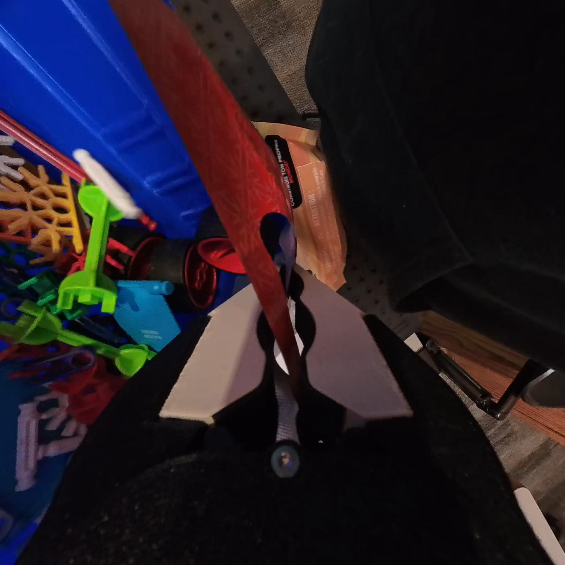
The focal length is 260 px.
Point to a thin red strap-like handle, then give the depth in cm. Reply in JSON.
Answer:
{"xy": [195, 116], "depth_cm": 6.7}

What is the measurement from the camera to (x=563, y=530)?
1.725m

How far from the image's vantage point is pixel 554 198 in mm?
115

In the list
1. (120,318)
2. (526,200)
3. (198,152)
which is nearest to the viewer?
(198,152)

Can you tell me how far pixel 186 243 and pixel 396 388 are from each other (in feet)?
0.405

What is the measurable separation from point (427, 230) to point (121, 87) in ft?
0.616

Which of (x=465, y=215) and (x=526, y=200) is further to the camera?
(x=465, y=215)

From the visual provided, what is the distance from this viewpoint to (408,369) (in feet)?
0.238

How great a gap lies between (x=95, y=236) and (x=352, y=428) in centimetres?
15.5

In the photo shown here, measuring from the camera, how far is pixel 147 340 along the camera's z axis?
15.5 centimetres

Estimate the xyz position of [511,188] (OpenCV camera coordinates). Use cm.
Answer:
(11.3, -4.6, 12.8)

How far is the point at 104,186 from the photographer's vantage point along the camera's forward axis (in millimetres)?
137

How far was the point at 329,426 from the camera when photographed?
68 millimetres

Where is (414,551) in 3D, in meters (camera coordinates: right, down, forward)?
(0.020, 0.042, 0.038)

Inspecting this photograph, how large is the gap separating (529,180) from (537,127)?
0.022m

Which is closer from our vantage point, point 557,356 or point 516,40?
point 516,40

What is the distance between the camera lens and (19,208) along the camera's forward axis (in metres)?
0.134

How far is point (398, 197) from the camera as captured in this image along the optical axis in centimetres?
19.7
